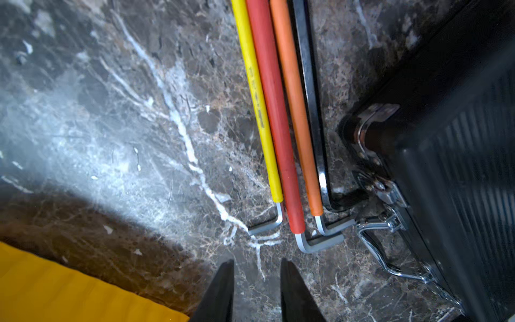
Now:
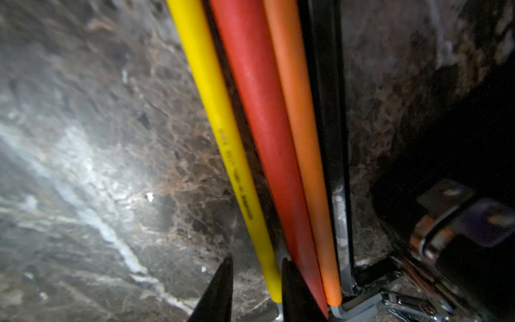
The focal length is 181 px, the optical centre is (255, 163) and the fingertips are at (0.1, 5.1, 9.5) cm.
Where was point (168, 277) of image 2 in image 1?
[209, 170]
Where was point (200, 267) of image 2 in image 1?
[228, 166]
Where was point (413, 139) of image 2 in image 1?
[362, 93]
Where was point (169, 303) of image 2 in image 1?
[206, 193]
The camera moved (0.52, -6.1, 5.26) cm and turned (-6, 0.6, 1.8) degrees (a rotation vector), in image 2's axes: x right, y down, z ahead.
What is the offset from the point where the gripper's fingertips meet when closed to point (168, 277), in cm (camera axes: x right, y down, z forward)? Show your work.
In image 1: (209, 170)
Lens distortion: small
With the camera's turn undone = (209, 170) rotated by (6, -0.6, -1.8) degrees = (207, 153)
Disparity in y = 153 - 277 = -124 px
Pixels from centre = 153 - 163 = -10 px
Depth = (focal length * move down - pixels from centre * move ahead) / disparity = (181 * (-6.1) - (-10) * 5.26) / (-124) = (-1104.1 - (-52.6)) / (-124) = -1051.5 / (-124) = 8.5 cm
Right of the camera: about -4.1 cm
Down from the camera: about 5.0 cm
From the fingertips = (right, down, depth) - fingertips = (-4.1, 5.0, 8.5) - (0.1, 5.1, 9.5) = (-4.2, -0.1, -1.0) cm
Between the fingers? maybe
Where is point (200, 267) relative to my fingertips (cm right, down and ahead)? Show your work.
In image 1: (228, 166)
Lens distortion: small
With the camera's turn undone = (228, 166) rotated by (6, -0.6, -1.8) degrees = (226, 148)
Disparity in y = 148 - 267 = -119 px
Pixels from centre = 148 - 163 = -15 px
Depth = (focal length * move down - pixels from centre * move ahead) / disparity = (181 * (-6.1) - (-15) * 5.26) / (-119) = (-1104.1 - (-78.9)) / (-119) = -1025.2 / (-119) = 8.6 cm
Right of the camera: about -2.6 cm
Down from the camera: about 4.6 cm
From the fingertips = (right, down, depth) - fingertips = (-2.6, 4.6, 8.6) - (0.1, 5.1, 9.5) = (-2.7, -0.5, -0.9) cm
Between the fingers? maybe
